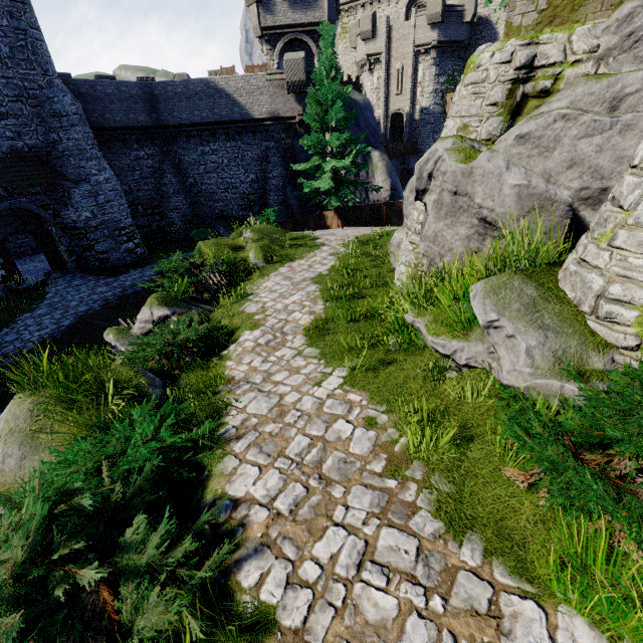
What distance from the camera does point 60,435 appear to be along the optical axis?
4934mm

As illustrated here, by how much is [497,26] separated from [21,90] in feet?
130

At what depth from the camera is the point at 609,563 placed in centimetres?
247

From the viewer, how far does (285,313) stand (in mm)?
7930

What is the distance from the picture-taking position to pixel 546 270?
15.1 ft

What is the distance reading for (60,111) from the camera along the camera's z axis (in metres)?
17.8

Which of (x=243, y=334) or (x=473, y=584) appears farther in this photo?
(x=243, y=334)

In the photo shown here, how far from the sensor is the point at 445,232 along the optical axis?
626 centimetres

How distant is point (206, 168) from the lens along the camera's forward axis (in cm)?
2505

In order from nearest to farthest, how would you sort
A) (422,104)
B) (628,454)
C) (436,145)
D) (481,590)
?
1. (481,590)
2. (628,454)
3. (436,145)
4. (422,104)

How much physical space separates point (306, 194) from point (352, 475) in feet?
71.9

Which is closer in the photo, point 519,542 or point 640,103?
point 519,542

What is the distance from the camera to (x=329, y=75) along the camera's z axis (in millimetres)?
18062

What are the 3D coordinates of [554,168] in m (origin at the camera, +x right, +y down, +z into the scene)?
(3.62, -2.38, 5.00)

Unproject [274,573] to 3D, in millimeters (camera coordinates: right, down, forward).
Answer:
(-400, 2156, 2754)

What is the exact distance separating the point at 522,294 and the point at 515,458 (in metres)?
1.98

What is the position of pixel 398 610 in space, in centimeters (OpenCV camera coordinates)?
(58, 217, 241)

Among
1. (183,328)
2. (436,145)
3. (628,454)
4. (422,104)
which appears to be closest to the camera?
(628,454)

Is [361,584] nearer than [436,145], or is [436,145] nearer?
[361,584]

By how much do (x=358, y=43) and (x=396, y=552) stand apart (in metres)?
46.7

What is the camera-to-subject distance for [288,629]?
2381mm

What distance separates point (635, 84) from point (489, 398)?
513 centimetres

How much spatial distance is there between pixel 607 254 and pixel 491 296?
4.21ft
